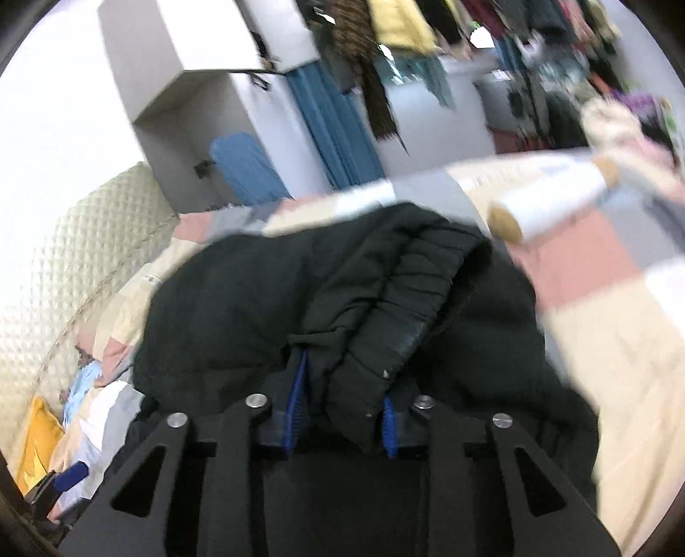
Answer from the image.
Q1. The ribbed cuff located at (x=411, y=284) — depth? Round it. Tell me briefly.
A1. I'd say 0.10m.

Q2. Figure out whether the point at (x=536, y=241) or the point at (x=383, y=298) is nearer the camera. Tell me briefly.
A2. The closer one is the point at (x=383, y=298).

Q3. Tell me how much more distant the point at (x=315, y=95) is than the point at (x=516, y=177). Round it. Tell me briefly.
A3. Roughly 1.27m.

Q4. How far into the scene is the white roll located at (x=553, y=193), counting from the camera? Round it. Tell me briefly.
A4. 0.32m or so.

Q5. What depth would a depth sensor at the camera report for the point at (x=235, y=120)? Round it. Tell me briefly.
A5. 1.25m or so.

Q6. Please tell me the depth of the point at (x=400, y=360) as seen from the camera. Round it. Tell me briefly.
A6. 0.09m or so.

